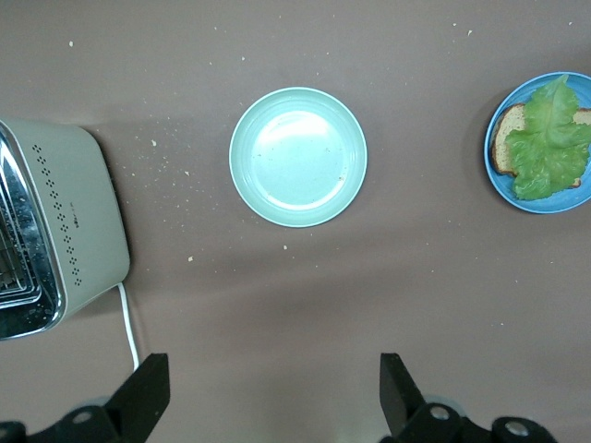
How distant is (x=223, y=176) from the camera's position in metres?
0.54

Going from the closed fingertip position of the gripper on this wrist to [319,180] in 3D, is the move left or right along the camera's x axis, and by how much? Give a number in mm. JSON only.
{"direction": "right", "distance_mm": 43}

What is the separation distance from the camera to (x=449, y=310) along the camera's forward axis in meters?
0.58

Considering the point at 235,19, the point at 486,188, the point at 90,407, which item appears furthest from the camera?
the point at 486,188

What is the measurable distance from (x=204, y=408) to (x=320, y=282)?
302 millimetres

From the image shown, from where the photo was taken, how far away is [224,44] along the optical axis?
1.669 ft

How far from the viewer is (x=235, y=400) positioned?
61.0 centimetres

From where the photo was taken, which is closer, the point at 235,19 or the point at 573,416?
the point at 235,19

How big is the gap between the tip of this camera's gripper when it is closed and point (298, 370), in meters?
0.47

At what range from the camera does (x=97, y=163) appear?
0.51 metres

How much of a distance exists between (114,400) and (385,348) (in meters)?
0.54

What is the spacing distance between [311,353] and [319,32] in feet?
1.62

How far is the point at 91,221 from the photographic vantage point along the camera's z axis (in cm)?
46.4

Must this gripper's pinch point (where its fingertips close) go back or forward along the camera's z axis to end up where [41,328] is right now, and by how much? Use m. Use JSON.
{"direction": "forward", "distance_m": 0.232}

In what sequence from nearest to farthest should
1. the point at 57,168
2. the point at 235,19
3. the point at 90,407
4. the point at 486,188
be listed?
the point at 90,407 → the point at 57,168 → the point at 235,19 → the point at 486,188

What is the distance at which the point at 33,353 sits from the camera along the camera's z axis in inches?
23.44

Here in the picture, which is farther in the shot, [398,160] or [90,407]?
[398,160]

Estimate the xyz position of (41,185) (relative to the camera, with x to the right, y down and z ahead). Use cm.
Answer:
(-28.0, -4.3, 38.5)

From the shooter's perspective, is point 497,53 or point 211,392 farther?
point 211,392

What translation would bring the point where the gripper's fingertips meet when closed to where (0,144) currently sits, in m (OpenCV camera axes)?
(-0.291, -0.144, 0.194)

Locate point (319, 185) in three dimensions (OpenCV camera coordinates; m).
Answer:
(0.031, -0.061, 0.539)

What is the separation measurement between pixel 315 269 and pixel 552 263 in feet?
1.23

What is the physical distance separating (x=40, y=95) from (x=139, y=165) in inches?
6.83

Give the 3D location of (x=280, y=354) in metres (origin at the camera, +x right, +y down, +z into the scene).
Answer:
(-0.030, 0.215, 0.594)

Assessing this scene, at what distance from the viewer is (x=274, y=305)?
578 mm

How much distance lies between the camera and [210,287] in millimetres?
574

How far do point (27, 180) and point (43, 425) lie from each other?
19.53 inches
